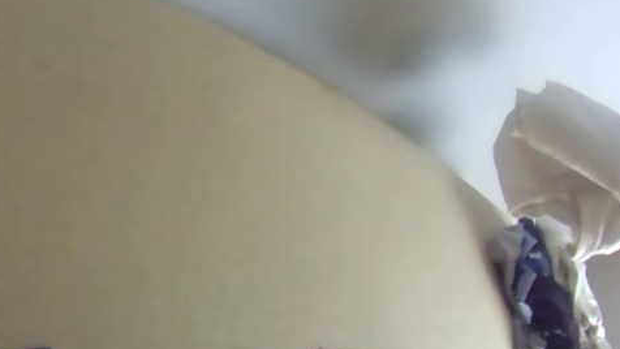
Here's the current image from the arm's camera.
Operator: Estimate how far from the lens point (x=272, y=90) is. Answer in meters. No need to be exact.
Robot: About 0.45m.
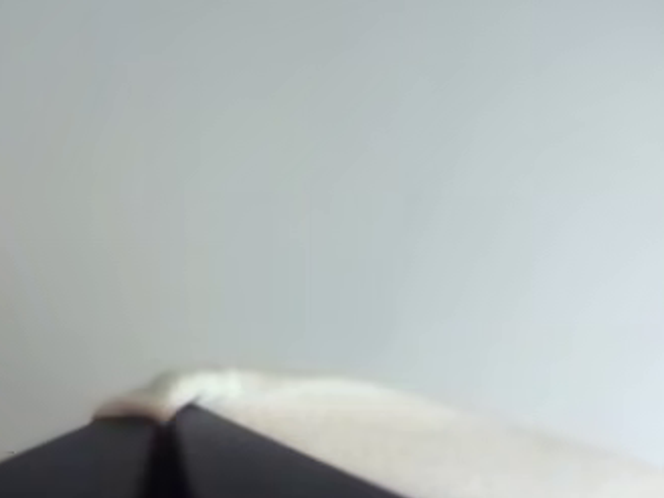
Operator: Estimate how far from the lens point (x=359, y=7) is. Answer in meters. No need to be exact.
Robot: About 0.68m.
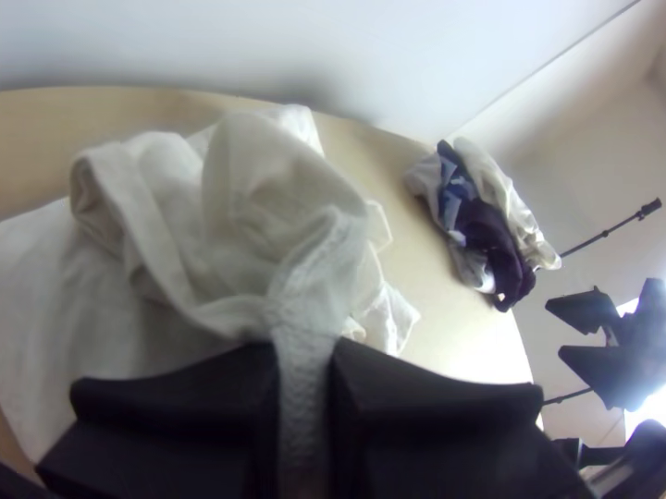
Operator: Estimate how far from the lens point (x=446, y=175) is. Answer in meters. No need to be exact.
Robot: About 0.52m.
